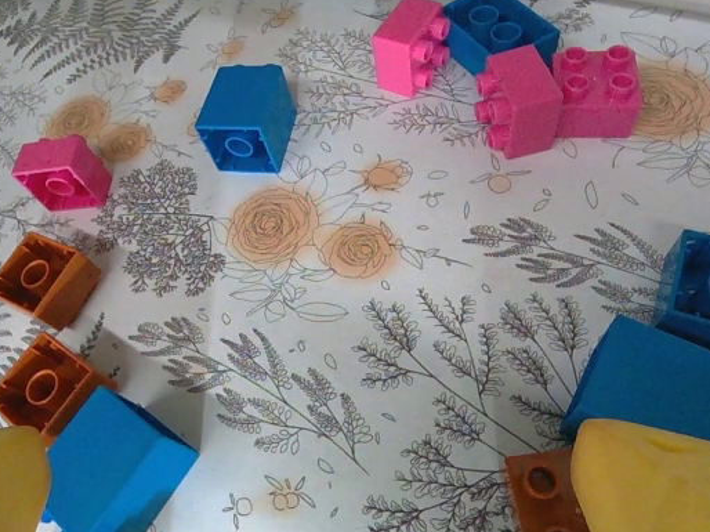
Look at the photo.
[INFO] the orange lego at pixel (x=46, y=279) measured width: 37 mm
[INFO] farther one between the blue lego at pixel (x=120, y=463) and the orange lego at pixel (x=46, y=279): The orange lego
